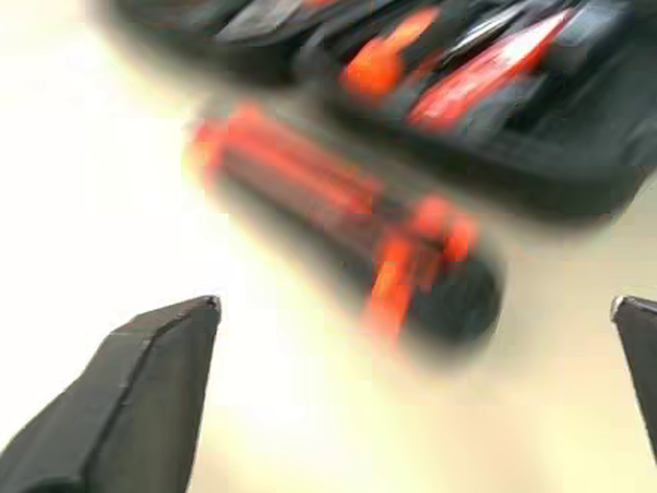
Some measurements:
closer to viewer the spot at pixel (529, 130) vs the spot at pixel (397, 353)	spot at pixel (397, 353)
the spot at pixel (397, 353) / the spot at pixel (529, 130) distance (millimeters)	107
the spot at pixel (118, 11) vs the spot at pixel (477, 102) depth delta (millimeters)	60
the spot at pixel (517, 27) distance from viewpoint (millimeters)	253
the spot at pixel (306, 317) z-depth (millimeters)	174
